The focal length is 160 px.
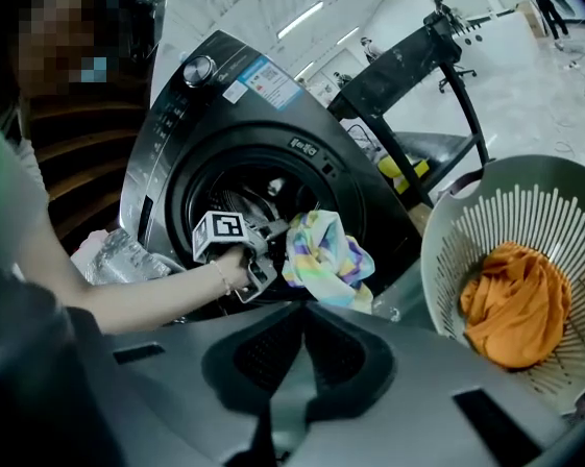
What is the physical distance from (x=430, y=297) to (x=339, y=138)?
310 millimetres

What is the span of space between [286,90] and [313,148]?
0.12 metres

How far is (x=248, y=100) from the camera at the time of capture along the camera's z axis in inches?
8.83

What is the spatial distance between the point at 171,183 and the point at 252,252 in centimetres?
23.9

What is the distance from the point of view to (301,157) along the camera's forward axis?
0.29m

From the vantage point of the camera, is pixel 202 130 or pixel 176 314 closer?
pixel 176 314

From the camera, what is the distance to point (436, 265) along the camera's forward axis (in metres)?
0.21

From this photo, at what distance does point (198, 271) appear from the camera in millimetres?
231

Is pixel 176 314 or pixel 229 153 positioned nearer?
pixel 176 314

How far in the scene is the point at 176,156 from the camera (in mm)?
263

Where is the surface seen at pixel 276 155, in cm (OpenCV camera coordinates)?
(-3.3, -15.2, 28.7)

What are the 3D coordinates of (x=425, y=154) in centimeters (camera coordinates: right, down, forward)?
(67.8, -39.9, 58.1)

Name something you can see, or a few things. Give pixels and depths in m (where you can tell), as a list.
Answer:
- washer [178, 124]: 0.234 m
- orange cloth [512, 306]
- basket [534, 201]

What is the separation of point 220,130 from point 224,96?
0.214ft

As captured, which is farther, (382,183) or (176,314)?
(382,183)

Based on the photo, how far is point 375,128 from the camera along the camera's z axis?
40.5 cm

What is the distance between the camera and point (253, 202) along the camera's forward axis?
781mm

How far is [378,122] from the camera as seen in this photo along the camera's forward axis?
1.275ft
